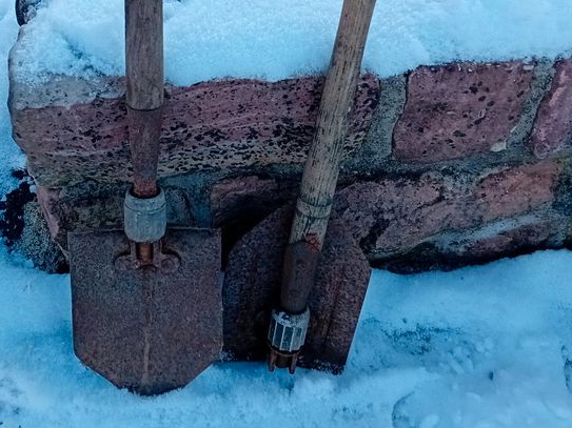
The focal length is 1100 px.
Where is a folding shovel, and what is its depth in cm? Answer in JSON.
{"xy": [142, 263], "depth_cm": 112.7}
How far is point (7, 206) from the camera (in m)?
1.316
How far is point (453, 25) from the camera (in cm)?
109.1
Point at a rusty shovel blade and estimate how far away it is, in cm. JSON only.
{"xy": [265, 287], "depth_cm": 117.2}
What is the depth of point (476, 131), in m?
1.153
